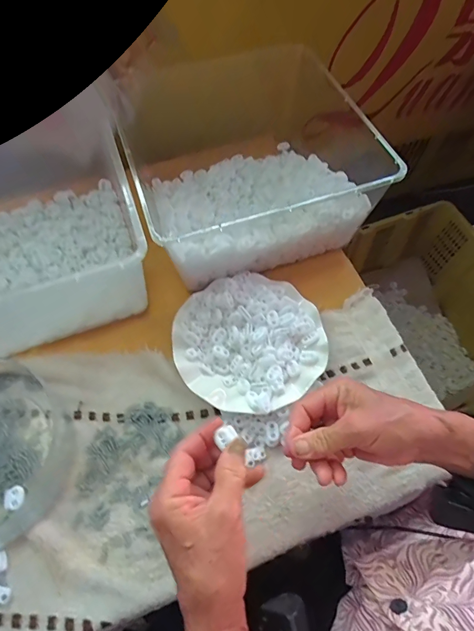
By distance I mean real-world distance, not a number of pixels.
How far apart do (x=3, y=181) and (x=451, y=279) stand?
1.01m

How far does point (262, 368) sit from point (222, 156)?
1.393ft

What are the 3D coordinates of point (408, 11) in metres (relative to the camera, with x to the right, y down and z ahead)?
(0.296, -0.525, 0.633)

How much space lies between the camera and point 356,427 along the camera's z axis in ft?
1.01

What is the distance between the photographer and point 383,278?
103.8 centimetres

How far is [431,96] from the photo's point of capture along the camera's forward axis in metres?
0.81

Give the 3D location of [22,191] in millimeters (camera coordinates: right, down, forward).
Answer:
(-349, -202, 598)

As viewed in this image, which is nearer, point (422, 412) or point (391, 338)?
point (422, 412)

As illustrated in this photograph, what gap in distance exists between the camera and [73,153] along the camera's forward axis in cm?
59.6

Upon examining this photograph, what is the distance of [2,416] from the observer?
1.414 ft

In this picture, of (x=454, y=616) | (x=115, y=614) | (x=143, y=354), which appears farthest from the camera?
(x=143, y=354)

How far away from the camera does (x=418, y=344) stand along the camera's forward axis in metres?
0.99

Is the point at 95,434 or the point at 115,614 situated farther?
the point at 95,434

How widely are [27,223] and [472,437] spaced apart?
2.041 ft

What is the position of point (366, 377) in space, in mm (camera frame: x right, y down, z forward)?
(159, 76, 450)

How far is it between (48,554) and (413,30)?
0.97m

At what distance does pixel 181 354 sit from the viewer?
442 mm

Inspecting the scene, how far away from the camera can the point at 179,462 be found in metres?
0.29

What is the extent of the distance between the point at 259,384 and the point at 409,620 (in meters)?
0.24

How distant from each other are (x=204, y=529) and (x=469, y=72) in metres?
1.08

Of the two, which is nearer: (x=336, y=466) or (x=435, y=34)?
(x=336, y=466)

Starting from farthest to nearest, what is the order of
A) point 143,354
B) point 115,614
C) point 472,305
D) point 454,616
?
1. point 472,305
2. point 143,354
3. point 115,614
4. point 454,616

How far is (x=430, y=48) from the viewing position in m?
0.71
